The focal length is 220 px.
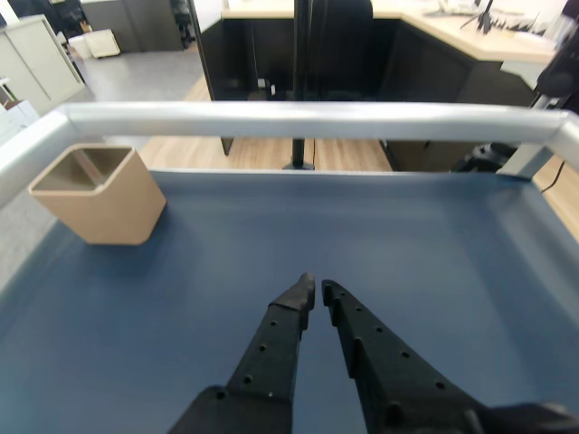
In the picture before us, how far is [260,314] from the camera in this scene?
0.944 feet

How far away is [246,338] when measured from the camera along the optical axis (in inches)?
10.65

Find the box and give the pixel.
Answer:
(104,208)

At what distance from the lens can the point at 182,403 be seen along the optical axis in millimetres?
232
